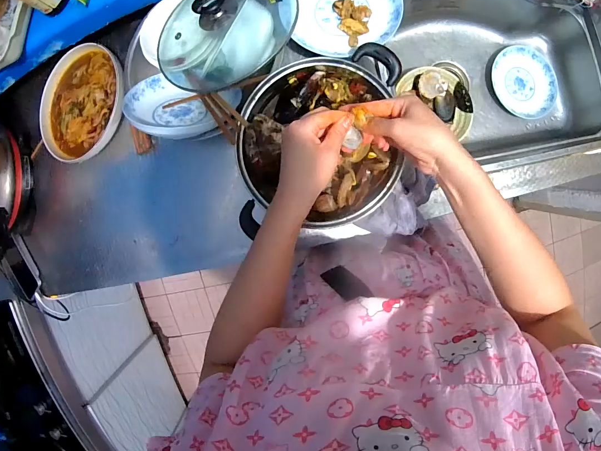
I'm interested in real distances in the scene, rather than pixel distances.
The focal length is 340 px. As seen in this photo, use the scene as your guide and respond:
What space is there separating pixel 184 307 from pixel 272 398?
1.36 metres

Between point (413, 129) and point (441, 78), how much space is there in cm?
45.0

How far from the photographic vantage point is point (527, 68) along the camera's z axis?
2.143 feet

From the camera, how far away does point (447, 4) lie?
23.17 inches

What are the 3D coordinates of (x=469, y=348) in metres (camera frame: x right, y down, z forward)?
(0.139, 0.109, 0.252)

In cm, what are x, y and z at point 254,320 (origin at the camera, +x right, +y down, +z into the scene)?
(-5.4, 10.6, 37.0)

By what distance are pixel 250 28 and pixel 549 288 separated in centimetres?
50.0

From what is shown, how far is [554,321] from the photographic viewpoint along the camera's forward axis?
0.894ft

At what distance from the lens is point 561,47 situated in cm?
57.5

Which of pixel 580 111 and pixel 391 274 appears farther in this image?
pixel 580 111

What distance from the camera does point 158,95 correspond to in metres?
0.52

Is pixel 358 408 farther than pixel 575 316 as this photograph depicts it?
No

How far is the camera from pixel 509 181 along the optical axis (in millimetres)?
544

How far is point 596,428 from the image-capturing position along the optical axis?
13.7 cm

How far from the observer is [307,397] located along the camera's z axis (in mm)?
248

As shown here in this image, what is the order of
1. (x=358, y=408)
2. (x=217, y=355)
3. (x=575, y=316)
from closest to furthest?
(x=358, y=408), (x=575, y=316), (x=217, y=355)

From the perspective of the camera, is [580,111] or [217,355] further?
[580,111]

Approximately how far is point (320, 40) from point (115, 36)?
454mm

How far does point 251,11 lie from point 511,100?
25.55 inches

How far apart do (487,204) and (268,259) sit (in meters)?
0.23

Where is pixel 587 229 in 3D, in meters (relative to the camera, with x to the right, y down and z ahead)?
(1.474, 0.048, 1.313)

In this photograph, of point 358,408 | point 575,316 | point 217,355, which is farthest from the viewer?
point 217,355

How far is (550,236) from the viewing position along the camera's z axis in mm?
1327
